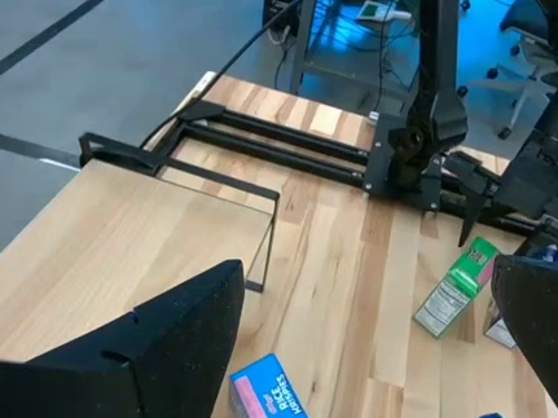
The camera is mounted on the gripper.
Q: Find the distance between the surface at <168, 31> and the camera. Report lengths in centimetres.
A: 246 centimeters.
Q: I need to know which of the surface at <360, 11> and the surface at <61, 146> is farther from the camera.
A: It's the surface at <360, 11>.
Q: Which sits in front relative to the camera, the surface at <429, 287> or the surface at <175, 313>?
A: The surface at <175, 313> is nearer the lens.
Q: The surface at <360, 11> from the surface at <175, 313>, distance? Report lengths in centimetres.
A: Approximately 283 centimeters.
